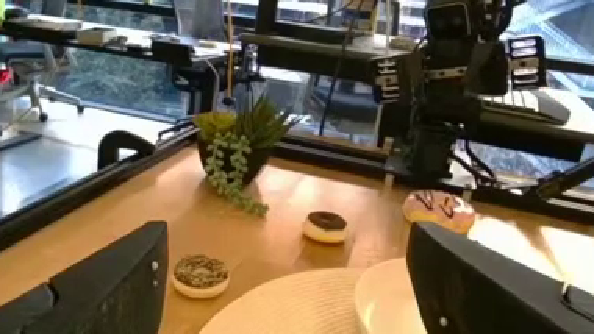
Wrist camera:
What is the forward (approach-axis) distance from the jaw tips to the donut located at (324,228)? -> about 15.4 in
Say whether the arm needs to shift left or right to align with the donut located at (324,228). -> right
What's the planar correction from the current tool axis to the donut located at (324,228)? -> 2.8 in right and 7.9 in down
